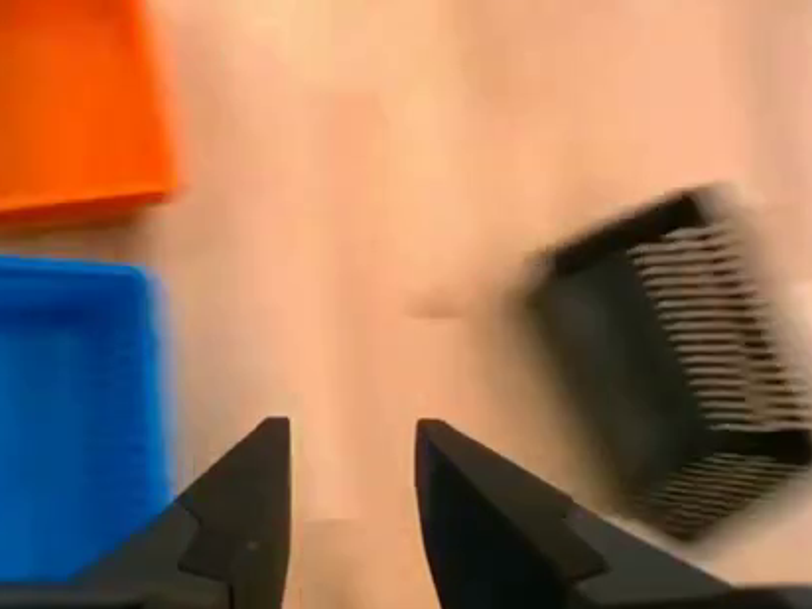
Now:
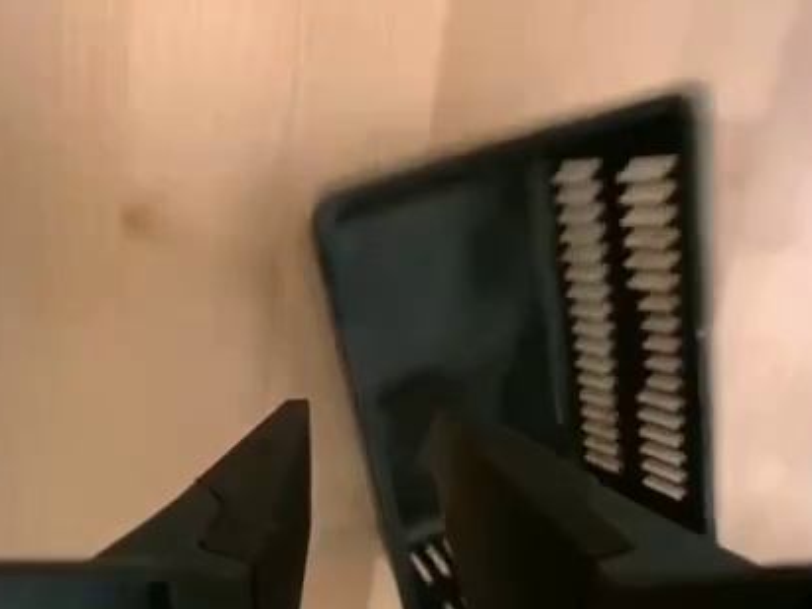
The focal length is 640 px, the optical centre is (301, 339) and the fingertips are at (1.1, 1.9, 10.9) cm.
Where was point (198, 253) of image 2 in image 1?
[457, 305]
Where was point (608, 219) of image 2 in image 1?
[676, 270]
